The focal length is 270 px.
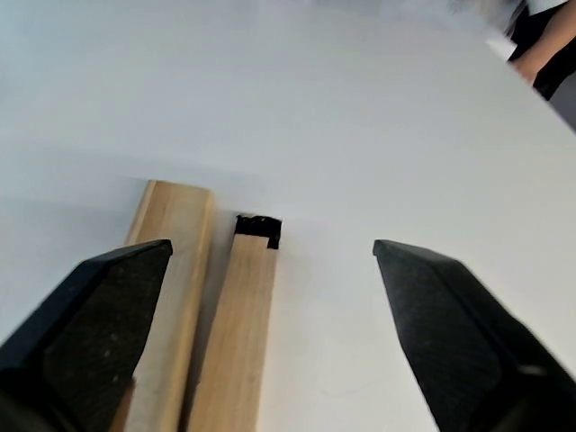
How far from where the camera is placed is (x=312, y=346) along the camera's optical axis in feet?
0.445

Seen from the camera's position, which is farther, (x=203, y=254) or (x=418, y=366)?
(x=203, y=254)

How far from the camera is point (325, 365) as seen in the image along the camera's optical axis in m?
0.131

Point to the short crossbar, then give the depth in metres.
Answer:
[238, 334], 0.120 metres

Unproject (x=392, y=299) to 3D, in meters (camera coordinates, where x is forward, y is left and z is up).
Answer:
(0.087, -0.035, -0.022)

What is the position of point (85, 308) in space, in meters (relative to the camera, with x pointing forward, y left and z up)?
(0.059, 0.043, -0.017)

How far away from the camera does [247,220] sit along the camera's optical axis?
0.159m

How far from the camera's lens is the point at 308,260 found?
163 mm

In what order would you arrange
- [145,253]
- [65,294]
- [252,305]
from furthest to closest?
[252,305] → [145,253] → [65,294]

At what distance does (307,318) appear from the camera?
14.3 centimetres

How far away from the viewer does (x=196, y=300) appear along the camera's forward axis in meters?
0.129

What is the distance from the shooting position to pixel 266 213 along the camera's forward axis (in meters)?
0.180

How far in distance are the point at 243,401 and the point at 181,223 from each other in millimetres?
88

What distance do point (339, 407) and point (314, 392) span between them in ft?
0.041

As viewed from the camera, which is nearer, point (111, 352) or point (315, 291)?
point (111, 352)

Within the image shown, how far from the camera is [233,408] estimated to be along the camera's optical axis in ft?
0.339

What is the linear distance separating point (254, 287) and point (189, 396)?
0.172 ft

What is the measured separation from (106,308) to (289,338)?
3.58 inches
